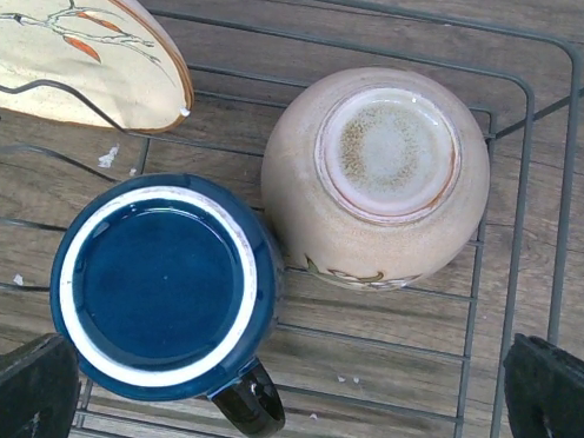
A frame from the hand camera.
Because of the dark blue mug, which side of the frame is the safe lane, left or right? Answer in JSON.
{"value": "right"}
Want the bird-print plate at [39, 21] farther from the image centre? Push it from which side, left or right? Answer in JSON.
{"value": "right"}
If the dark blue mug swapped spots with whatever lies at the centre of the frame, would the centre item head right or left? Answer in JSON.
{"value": "left"}
